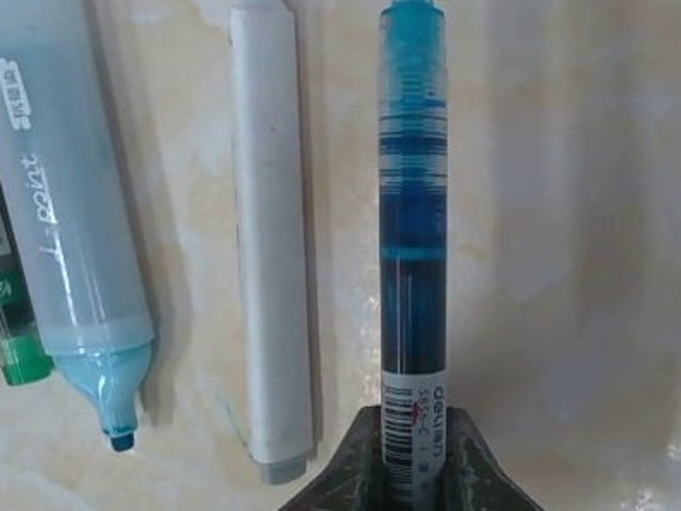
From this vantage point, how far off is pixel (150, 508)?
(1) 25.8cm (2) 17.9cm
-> 2
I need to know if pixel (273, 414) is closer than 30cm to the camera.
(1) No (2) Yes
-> 2
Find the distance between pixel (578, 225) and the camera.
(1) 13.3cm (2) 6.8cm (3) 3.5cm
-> 1
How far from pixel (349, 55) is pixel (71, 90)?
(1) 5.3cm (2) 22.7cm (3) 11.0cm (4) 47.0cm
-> 1
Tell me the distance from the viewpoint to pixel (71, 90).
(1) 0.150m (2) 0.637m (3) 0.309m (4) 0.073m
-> 1
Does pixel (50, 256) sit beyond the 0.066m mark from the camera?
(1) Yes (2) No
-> 1
